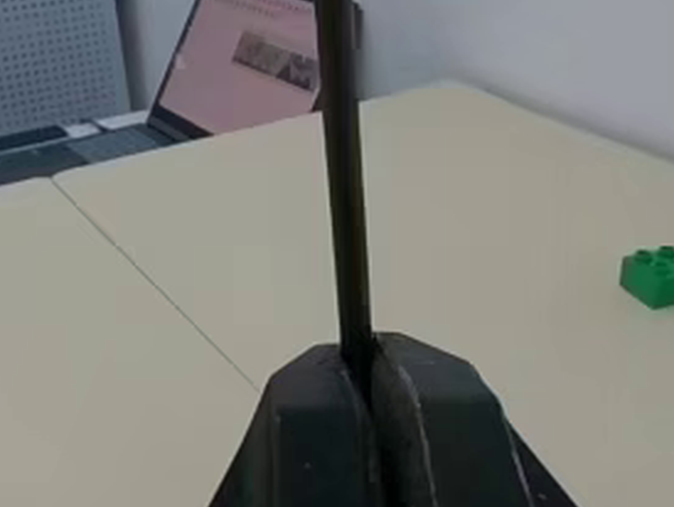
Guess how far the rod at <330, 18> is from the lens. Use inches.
3.3 inches
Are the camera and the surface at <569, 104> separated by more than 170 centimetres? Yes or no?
no
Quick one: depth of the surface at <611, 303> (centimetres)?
54.4 centimetres
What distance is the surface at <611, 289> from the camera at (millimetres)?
558 millimetres
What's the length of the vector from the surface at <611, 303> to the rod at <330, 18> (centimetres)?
48.6 centimetres
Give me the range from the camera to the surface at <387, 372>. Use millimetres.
85 millimetres
